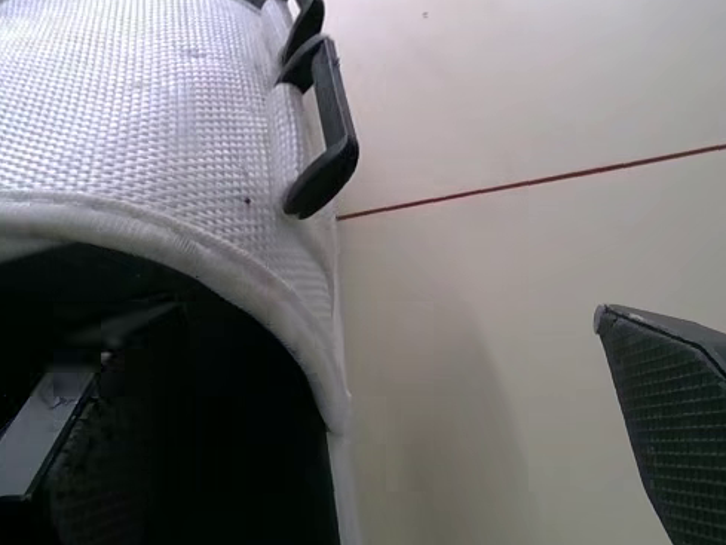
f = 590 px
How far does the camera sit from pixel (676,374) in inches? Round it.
3 in
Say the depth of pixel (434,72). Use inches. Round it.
8 in
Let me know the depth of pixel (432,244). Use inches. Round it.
7 in
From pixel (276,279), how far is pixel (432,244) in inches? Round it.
3 in
